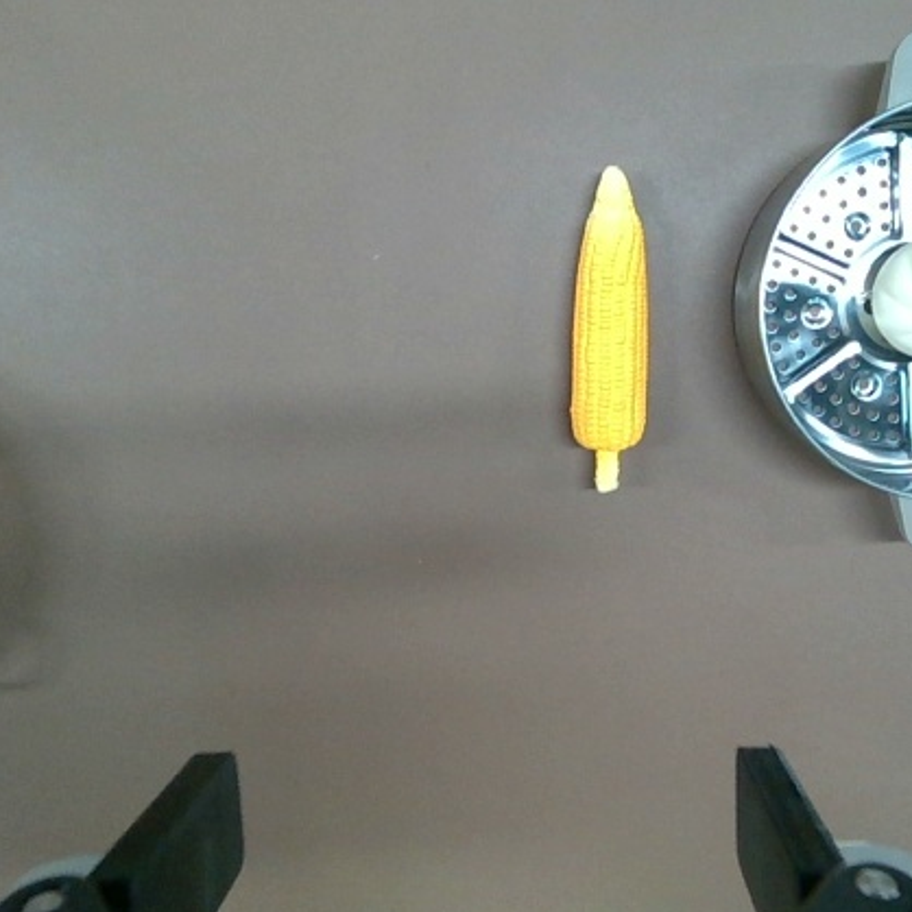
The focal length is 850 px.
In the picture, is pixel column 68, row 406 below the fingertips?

no

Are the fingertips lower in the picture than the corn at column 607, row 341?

yes

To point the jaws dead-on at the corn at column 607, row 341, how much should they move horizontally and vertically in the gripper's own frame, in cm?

right: 5.3 cm and up: 8.8 cm

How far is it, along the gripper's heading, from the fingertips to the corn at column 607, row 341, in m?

0.383 m

